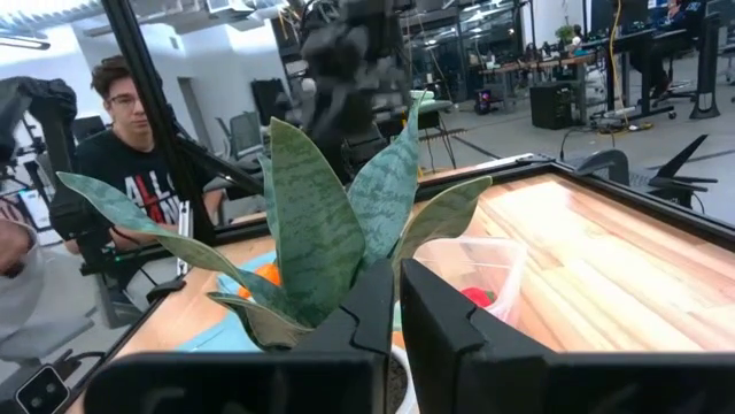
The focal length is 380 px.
**How do I get my jaws over to the teal cloth near [225, 338]? Need all three directions.
[A] 17.6 cm to the right, 24.4 cm down, 26.4 cm forward [B] 17.6 cm to the left, 24.4 cm up, 26.4 cm forward [C] 17.6 cm to the right, 24.4 cm up, 26.4 cm forward [D] 17.6 cm to the left, 24.4 cm down, 26.4 cm forward**
[D]

